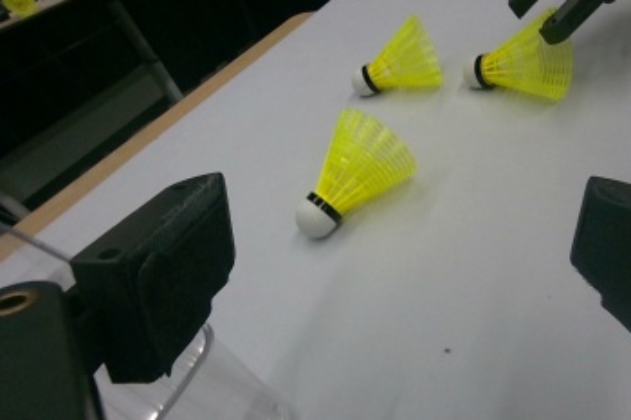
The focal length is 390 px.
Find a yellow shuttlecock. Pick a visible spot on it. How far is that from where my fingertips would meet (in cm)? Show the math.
Where the fingertips would meet: at (410, 216), depth ≈ 11.2 cm
Yellow shuttlecock: at (527, 67), depth ≈ 29.9 cm
Forward = object depth - fingertip depth = 29.9 - 11.2 = 18.7 cm
Right of the fingertips ≈ 10.7 cm
Down from the fingertips ≈ -11.1 cm
Total distance = √(forward² + right² + down²) = √(18.7² + 10.7² + (-11.1)²) = 24.2 cm
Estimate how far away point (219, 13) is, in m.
1.76
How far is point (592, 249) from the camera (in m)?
0.09
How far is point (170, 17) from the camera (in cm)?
161.9
